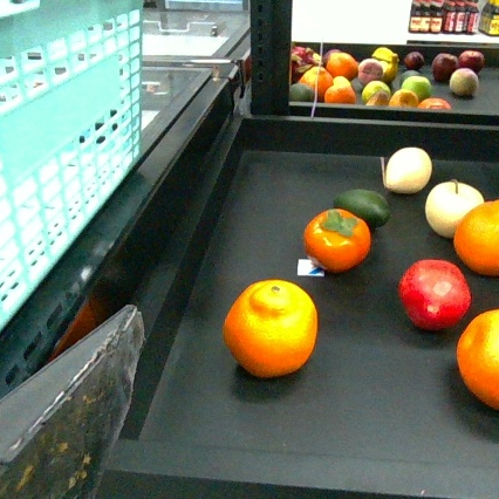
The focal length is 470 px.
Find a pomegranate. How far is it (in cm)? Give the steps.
Pixel: (436, 293)
Edge pixels: (422, 260), (448, 327)
Apparent size = √((448 − 422)² + (327 − 260)²) = 72 px
Actual size ≈ 8.2 cm
Depth = focal length × actual size / apparent size = 470 × 8.2 / 72 = 53.5 cm
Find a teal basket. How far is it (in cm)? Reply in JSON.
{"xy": [16, 152], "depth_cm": 31.5}
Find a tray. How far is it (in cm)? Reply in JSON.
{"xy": [264, 411], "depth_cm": 45.9}
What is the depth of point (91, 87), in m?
0.414
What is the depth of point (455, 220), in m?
0.679
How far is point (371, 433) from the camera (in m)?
0.438
